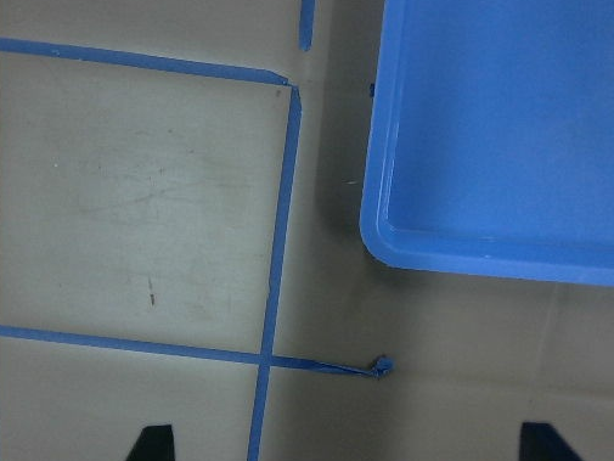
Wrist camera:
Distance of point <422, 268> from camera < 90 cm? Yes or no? Yes
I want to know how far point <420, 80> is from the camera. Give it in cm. The depth is 43.4 cm.
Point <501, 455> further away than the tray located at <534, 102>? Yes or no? Yes
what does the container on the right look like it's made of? smooth plastic
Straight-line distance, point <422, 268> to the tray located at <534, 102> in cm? Somewhere around 15.6 cm.
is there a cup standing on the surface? no, there's no cup in view.
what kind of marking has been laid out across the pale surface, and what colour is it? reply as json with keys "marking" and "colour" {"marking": "straight tape lines", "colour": "blue"}
